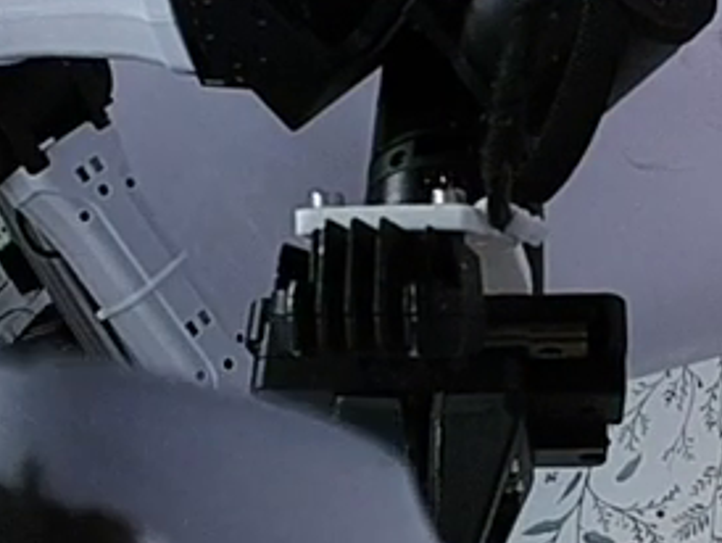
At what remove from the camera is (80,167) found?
47.2 cm

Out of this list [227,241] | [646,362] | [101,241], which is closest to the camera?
[101,241]

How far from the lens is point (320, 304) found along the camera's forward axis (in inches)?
6.20

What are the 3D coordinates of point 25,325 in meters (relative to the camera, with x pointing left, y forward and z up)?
(0.546, 1.393, -0.092)

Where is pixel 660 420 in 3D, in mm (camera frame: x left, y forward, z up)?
(-201, 582, -103)

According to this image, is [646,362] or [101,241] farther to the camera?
[646,362]

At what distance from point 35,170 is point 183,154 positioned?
10.99 inches

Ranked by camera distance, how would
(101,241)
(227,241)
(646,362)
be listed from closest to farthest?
(101,241) < (646,362) < (227,241)

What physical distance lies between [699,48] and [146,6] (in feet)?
1.346

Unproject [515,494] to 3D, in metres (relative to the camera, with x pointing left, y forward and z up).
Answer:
(-0.040, 0.232, -0.060)

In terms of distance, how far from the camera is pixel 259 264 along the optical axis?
0.766m

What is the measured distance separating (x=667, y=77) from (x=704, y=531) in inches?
12.10

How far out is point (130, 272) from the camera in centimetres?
48.3

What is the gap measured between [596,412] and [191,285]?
30.6 cm

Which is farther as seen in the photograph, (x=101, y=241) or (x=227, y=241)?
(x=227, y=241)

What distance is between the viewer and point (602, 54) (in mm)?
219

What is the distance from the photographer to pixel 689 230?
644mm

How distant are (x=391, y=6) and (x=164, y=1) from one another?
9.0cm

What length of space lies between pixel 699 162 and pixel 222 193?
1.248 ft

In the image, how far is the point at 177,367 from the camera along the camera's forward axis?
0.494 metres

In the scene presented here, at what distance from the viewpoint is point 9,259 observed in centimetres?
141.1

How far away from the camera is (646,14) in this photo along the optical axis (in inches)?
8.18
